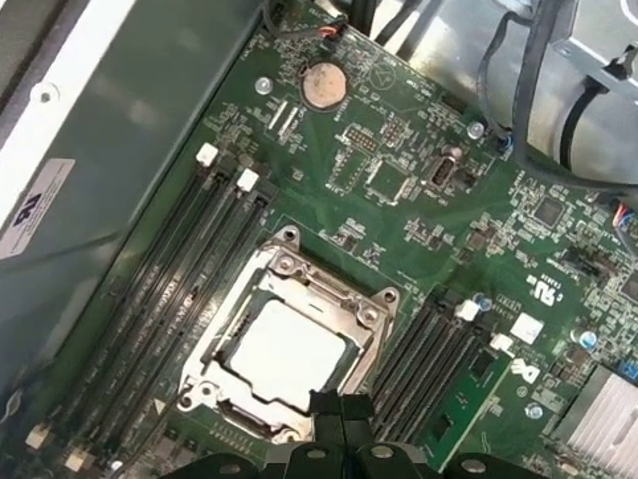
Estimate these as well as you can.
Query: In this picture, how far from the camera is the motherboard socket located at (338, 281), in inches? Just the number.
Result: 9.7
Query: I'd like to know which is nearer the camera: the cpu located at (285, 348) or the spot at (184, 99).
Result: spot at (184, 99)
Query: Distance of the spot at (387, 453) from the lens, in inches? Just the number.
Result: 4.5
